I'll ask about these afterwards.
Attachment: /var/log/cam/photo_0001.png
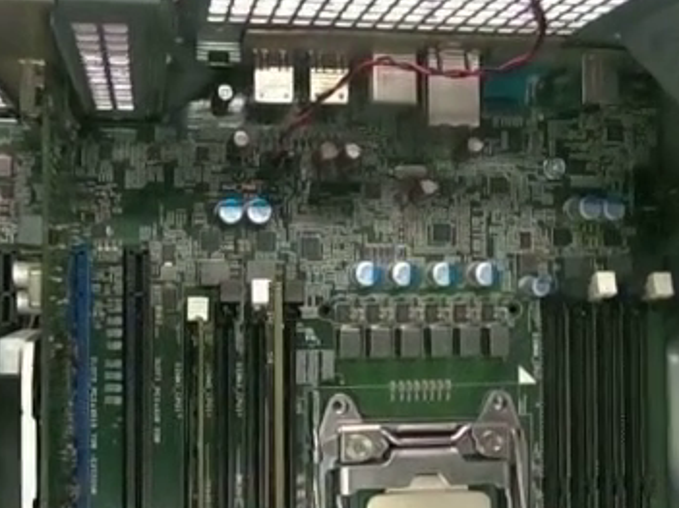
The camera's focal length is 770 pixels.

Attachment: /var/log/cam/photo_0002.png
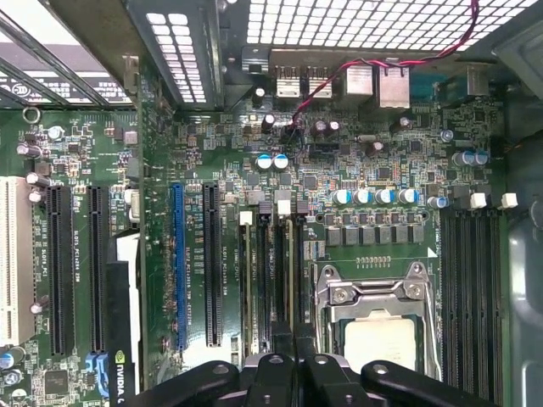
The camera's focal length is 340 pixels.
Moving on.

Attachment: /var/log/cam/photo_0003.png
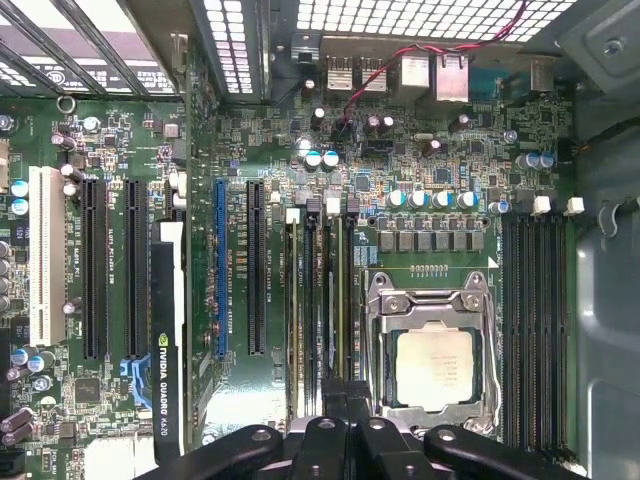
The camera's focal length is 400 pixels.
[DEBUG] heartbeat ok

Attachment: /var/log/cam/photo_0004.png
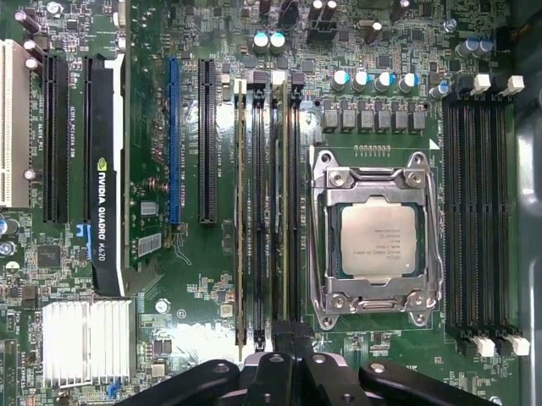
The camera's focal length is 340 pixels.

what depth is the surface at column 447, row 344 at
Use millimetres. 198 mm
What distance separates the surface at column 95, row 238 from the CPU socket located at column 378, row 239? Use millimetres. 142 mm
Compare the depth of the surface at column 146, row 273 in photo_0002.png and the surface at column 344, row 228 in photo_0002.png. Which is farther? the surface at column 344, row 228 in photo_0002.png
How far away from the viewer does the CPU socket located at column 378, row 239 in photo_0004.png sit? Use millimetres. 188 mm
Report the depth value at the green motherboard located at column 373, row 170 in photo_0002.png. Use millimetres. 203 mm
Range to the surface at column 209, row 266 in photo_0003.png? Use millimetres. 172 mm
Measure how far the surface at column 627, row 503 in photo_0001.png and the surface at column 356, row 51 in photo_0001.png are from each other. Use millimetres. 182 mm
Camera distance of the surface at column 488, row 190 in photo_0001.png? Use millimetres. 276 mm
